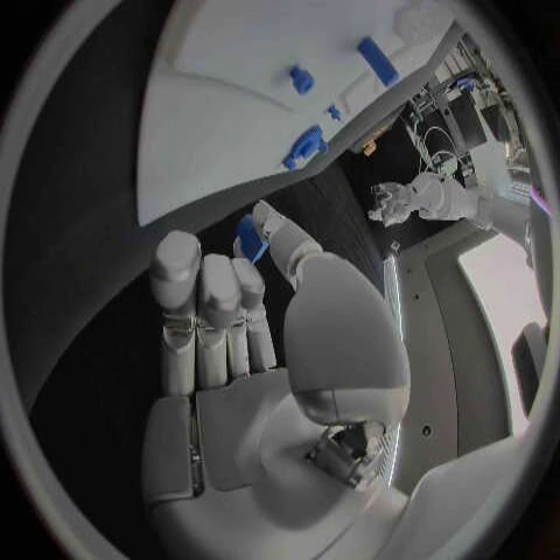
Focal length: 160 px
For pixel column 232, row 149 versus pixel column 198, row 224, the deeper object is pixel column 198, row 224.
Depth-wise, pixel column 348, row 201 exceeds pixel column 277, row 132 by 178 cm.
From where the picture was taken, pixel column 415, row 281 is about 171 cm away.
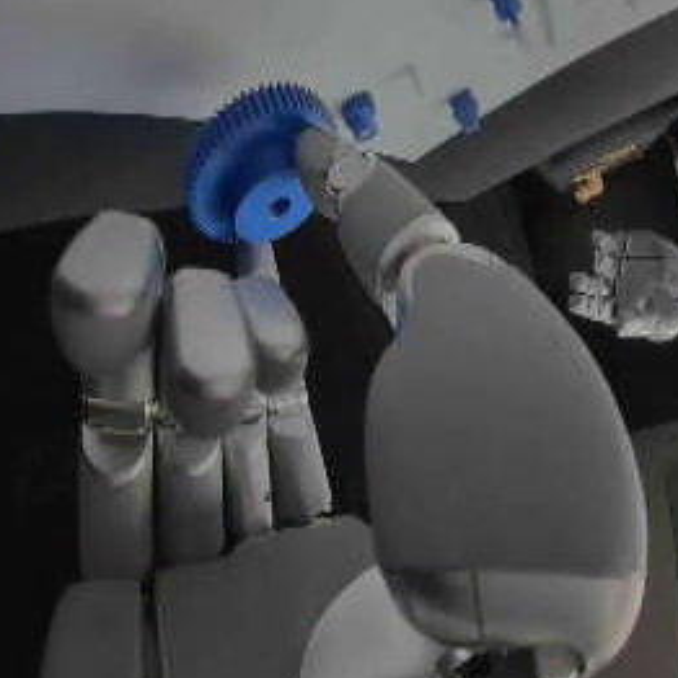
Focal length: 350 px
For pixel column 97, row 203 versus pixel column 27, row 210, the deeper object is pixel column 97, row 203.
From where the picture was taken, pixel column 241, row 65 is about 14 cm away.
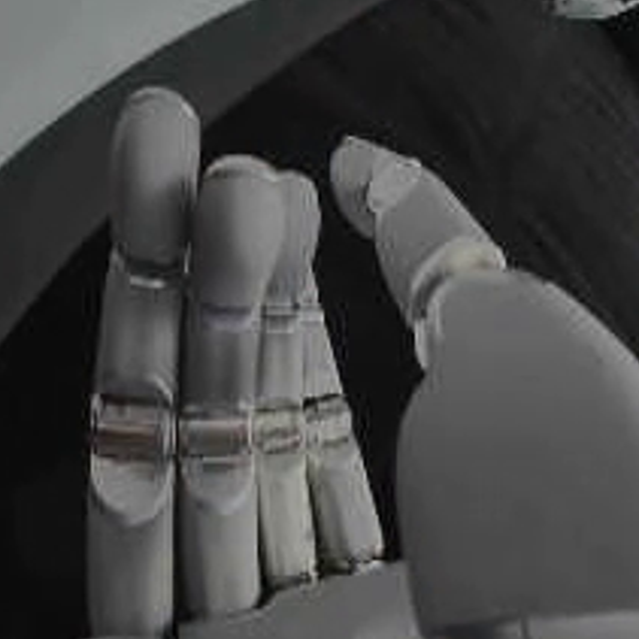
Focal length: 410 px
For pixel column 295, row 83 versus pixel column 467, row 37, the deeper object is pixel column 467, row 37.
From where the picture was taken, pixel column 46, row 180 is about 18 cm away.
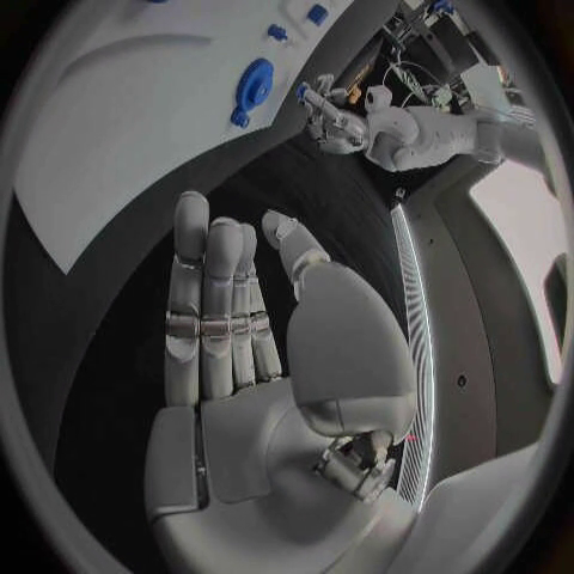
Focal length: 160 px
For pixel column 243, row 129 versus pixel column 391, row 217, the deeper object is pixel column 391, row 217.
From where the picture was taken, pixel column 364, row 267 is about 123 cm away.
